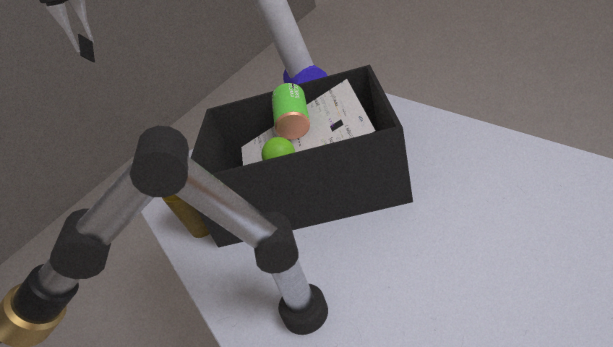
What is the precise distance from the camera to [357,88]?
93.0 centimetres

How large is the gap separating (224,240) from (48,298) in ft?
1.18

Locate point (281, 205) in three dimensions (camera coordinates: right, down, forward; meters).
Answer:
(-0.047, 0.061, 0.747)

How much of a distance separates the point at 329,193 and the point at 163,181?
0.38 m

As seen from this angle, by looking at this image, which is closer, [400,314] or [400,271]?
[400,314]

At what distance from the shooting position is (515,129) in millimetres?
2219

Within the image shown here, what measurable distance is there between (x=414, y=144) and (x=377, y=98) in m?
0.15

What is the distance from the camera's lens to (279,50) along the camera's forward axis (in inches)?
39.67

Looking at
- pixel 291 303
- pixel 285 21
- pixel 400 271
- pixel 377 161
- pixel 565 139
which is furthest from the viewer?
pixel 565 139

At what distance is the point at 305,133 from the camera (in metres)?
0.83

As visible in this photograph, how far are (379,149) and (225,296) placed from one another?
0.37 metres

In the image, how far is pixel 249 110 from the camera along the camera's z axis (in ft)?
3.11

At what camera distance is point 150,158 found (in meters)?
0.39

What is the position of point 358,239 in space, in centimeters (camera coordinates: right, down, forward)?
(9.5, 12.1, 72.1)

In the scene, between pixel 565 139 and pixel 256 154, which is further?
pixel 565 139

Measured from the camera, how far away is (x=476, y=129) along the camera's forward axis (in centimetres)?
89.0

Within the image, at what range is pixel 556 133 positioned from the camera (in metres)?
2.10
